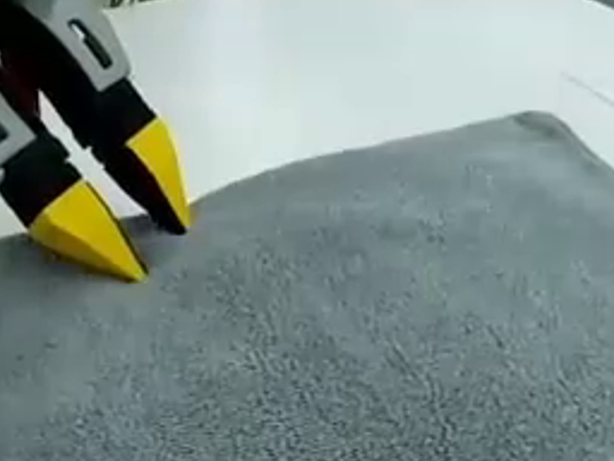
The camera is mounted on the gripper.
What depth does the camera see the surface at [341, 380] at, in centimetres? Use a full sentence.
The surface at [341, 380] is at a depth of 15.0 cm.
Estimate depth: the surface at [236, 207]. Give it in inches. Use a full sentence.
The surface at [236, 207] lies at roughly 8.8 in from the camera.
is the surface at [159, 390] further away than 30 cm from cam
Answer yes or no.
No.
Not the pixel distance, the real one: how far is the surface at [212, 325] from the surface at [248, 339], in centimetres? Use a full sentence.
The surface at [212, 325] and the surface at [248, 339] are 1.4 cm apart.
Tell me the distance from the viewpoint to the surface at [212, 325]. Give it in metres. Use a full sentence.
Seen from the camera, the surface at [212, 325] lies at a depth of 0.168 m.
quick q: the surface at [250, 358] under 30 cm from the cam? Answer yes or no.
Yes.
